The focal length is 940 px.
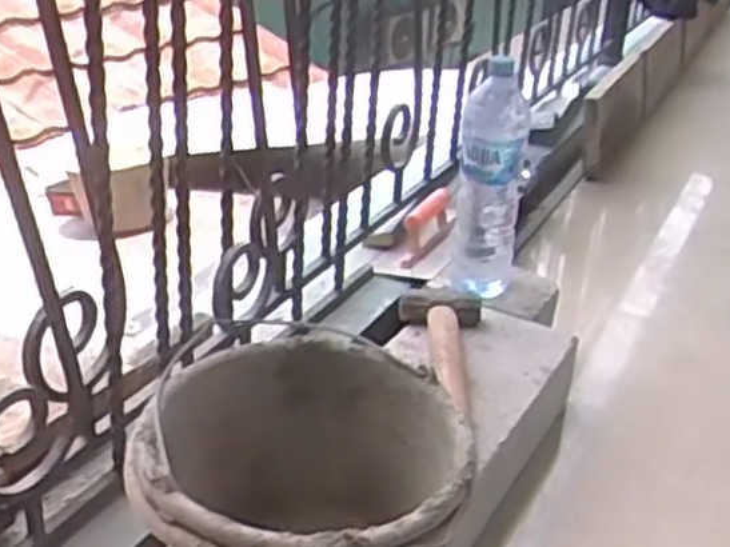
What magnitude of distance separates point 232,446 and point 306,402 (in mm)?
72

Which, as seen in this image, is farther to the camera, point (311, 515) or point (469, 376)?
point (469, 376)

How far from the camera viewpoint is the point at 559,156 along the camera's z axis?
1.879m

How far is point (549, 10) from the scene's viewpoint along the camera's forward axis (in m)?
1.834

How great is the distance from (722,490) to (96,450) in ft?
2.285

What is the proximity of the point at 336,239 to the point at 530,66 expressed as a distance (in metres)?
0.828

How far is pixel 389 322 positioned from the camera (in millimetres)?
1235

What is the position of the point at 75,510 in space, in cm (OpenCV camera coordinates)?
(-25.8, 21.2, 85.0)

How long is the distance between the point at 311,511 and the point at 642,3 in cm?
205.6

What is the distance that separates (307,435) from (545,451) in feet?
1.329

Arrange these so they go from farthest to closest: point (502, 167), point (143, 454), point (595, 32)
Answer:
point (595, 32) → point (502, 167) → point (143, 454)

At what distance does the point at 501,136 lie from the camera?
3.724 feet

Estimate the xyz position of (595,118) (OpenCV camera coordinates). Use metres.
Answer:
(0.464, -0.313, 1.881)

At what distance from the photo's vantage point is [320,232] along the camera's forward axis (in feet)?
3.990

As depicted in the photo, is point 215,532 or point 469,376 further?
point 469,376

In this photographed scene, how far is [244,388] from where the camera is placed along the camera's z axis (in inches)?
31.46

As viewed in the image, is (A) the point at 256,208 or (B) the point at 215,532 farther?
(A) the point at 256,208

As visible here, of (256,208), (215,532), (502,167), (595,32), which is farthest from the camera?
(595,32)

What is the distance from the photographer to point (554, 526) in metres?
0.998

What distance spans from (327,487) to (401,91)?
680 mm

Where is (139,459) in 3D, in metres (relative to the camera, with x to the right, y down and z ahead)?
(-0.157, 0.130, 0.663)

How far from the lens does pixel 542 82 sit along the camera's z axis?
1992 mm

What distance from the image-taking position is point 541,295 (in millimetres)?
1259
